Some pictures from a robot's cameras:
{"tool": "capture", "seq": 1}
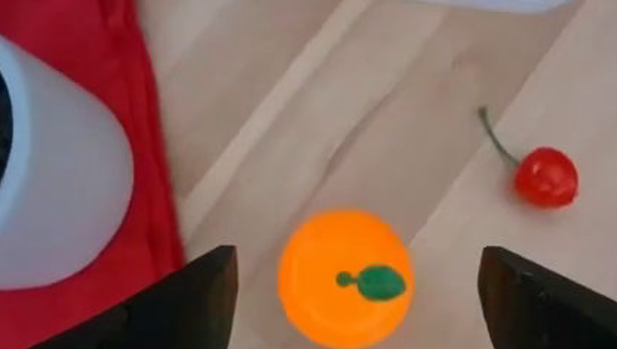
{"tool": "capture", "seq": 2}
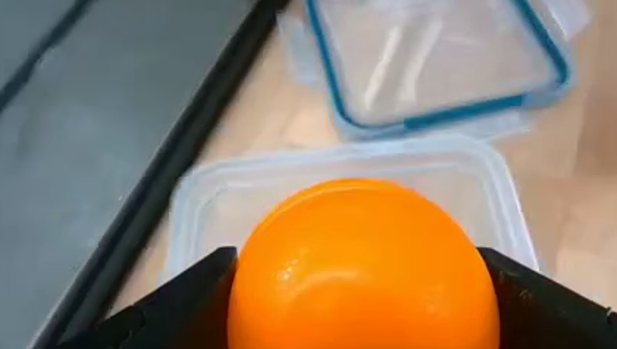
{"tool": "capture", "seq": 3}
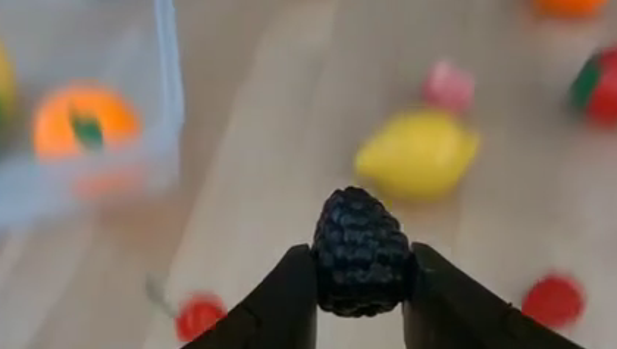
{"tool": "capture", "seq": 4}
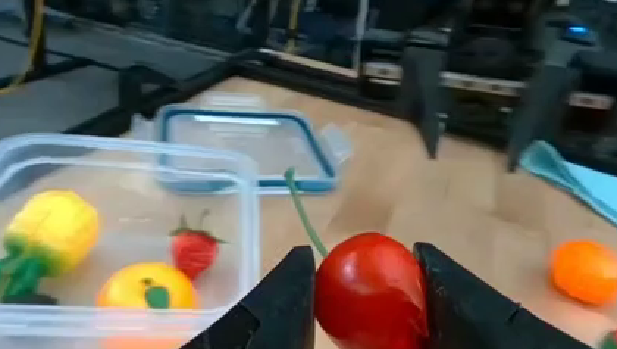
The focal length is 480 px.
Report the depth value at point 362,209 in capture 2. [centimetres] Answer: The camera is 8.7 cm from point 362,209 in capture 2.
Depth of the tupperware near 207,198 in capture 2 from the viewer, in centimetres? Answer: That's 25.6 cm.
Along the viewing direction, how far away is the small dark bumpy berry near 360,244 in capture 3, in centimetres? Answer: The small dark bumpy berry near 360,244 in capture 3 sits about 9.7 cm away.
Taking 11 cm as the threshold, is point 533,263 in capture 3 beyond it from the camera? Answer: yes
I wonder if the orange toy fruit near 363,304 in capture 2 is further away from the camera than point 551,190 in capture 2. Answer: no
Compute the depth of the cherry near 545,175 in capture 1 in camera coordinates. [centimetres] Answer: I'd estimate 18.9 cm.
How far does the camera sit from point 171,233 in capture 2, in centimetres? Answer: I'd estimate 23.4 cm.
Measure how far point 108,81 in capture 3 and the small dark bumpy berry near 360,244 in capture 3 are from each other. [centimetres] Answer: About 26.5 cm apart.
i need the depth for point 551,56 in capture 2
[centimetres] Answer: Estimated at 34.3 cm.
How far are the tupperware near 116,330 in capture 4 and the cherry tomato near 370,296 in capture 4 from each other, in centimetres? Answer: It's about 15.3 cm.
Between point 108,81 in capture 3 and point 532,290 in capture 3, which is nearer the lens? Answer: Looks like point 532,290 in capture 3.
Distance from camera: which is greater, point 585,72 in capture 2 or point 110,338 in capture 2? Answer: I think point 585,72 in capture 2.
